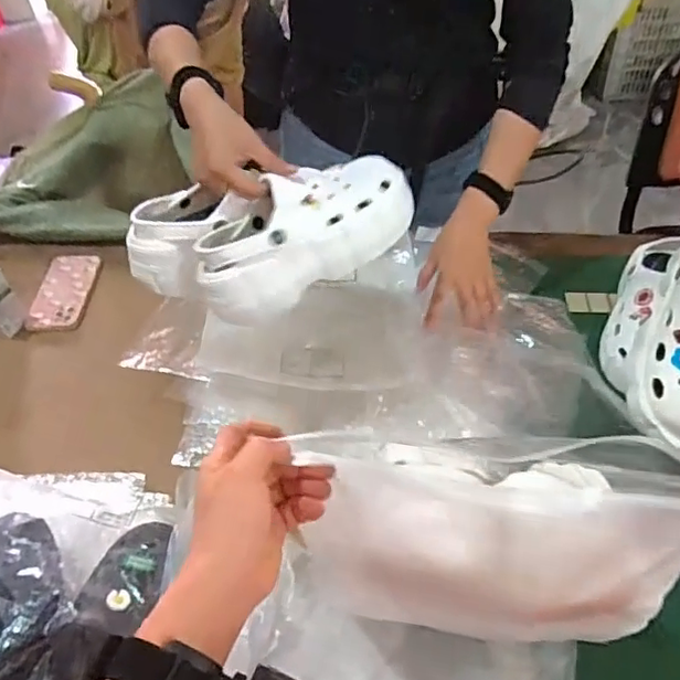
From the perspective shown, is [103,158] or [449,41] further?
[103,158]

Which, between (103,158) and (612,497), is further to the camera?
(103,158)

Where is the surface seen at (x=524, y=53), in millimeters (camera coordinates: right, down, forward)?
(246, -381, 867)

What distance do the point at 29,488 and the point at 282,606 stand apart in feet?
0.992

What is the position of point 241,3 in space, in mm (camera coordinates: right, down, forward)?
(-306, -1040, 2017)

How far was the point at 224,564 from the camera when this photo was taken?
345mm

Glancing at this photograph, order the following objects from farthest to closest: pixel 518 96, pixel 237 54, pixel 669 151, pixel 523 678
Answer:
pixel 237 54
pixel 669 151
pixel 518 96
pixel 523 678

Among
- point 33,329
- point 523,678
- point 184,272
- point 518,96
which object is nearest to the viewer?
point 523,678

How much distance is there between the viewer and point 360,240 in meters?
0.684

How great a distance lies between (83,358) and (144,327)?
91 millimetres

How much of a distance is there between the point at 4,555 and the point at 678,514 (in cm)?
56.7

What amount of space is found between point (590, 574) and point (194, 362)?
0.545 meters

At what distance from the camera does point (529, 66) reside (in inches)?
34.22

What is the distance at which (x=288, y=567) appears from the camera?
65.4 cm

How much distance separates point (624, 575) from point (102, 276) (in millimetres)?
896

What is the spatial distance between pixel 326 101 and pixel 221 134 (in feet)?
0.874

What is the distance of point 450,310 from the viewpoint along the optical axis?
87.9 centimetres

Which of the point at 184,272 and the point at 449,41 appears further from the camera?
the point at 449,41

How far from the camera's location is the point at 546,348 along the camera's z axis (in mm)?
888

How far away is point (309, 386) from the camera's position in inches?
31.51

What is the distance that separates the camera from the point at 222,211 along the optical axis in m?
0.698

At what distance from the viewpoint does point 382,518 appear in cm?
44.2

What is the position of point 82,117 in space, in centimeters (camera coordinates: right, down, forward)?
(-48.5, -41.9, 122.7)
